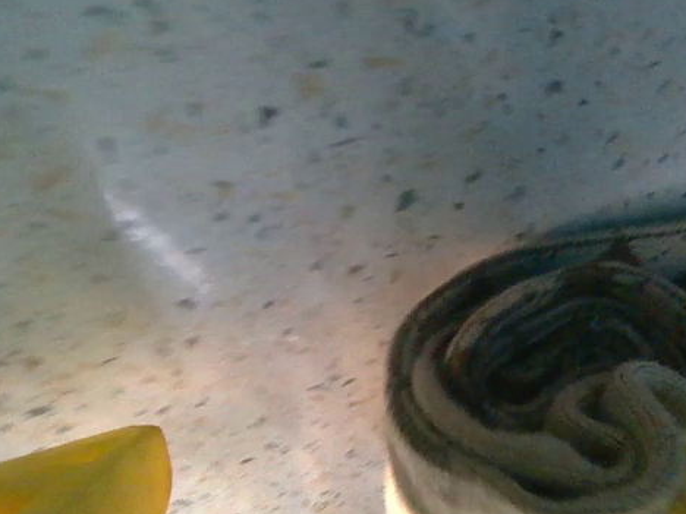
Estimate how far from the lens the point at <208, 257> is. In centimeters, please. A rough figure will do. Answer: Approximately 9cm.
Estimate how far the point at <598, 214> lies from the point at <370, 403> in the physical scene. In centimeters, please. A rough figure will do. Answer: Best guess: 6cm.
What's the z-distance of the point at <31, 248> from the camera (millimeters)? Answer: 82mm from the camera.
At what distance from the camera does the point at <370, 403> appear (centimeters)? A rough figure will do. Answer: 13cm or so.
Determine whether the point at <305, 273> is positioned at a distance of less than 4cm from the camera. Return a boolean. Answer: false
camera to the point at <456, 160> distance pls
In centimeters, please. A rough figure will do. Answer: Close to 9cm.
